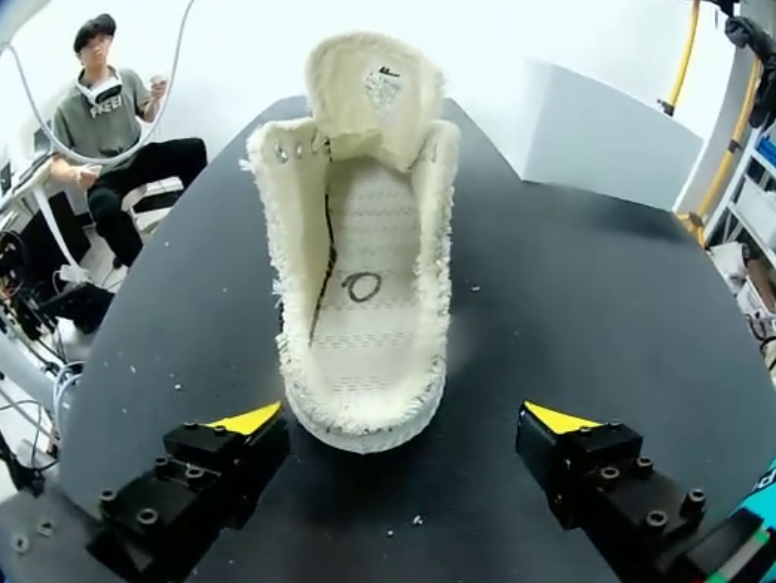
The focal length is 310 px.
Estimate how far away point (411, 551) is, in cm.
10.4
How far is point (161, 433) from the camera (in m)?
0.120
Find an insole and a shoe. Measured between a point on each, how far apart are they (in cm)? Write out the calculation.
Insole: pixel (366, 326), depth ≈ 16.4 cm
Shoe: pixel (376, 369), depth ≈ 14.9 cm
Offset in the image plane ≈ 2.1 cm
Depth offset = 16.4 - 14.9 = 1.5 cm
Straight-line distance = √(offset in the image plane² + depth offset²) = √(2.1² + 1.5²) = 2.6 cm
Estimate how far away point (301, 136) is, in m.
0.148
